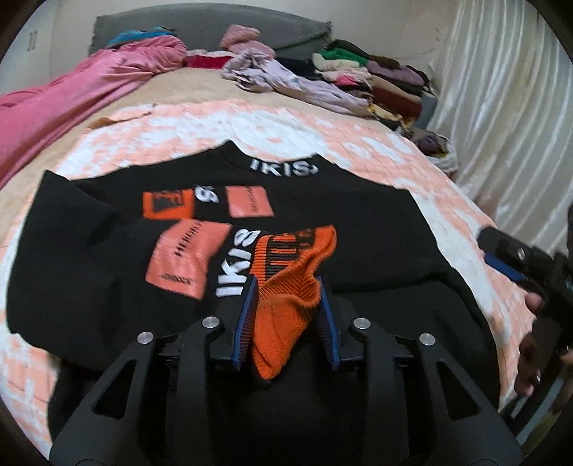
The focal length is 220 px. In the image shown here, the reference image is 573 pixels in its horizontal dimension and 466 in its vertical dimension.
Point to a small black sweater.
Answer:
[322,222]

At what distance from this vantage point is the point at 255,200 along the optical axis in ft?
0.720

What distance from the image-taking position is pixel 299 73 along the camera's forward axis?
1.442 meters

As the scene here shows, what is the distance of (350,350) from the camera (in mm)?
63

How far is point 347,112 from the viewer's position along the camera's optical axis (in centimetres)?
74.1

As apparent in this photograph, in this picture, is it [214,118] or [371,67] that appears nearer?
[214,118]

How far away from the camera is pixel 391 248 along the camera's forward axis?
22.3 centimetres

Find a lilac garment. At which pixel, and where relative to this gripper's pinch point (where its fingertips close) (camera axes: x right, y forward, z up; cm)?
(279, 79), offset (-2.7, 60.4, 63.0)

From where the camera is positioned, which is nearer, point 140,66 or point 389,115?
point 140,66

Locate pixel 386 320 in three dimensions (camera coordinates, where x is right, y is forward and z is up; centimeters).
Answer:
(8.4, 16.0, -7.7)

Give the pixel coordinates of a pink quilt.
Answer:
(72, 93)

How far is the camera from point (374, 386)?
0.045 meters

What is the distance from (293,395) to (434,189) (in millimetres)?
498

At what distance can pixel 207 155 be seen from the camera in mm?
240

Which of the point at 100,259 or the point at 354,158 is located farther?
the point at 354,158

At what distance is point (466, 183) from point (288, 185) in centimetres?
156.5

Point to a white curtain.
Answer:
[501,107]

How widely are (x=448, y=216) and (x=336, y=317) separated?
40.0 cm

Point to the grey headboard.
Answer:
[214,28]

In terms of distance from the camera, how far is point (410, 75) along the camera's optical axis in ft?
4.428

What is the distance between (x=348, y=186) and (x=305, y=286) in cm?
20.3

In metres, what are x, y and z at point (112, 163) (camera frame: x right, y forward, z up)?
(-0.244, 0.227, 0.091)
